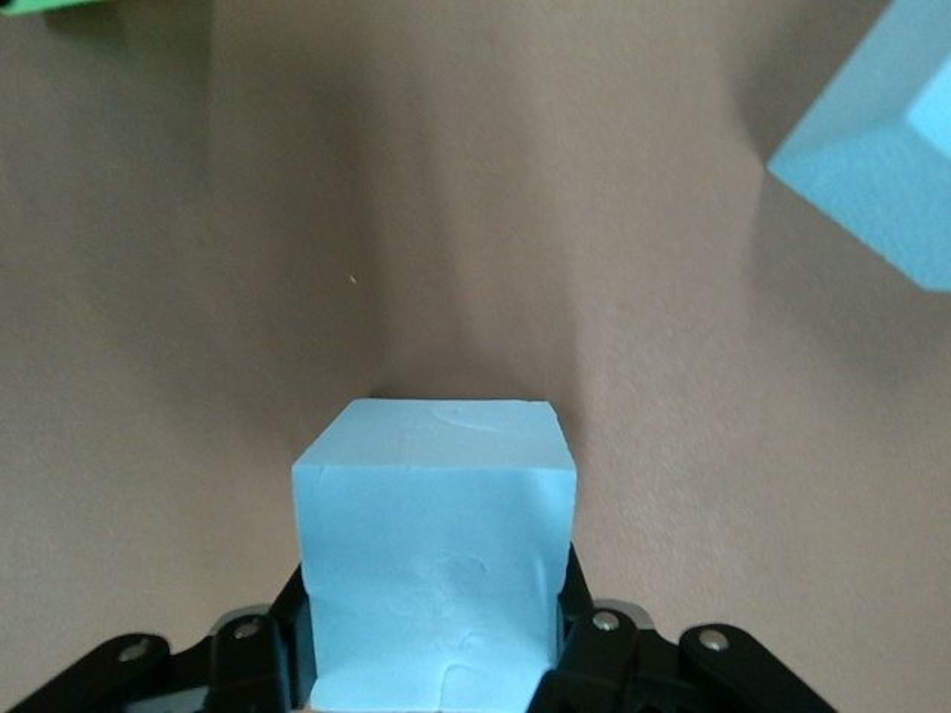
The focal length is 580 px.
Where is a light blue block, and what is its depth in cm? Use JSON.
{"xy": [434, 505], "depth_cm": 11.7}
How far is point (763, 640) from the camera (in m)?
0.19
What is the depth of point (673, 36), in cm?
15.6
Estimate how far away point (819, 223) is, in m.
0.16
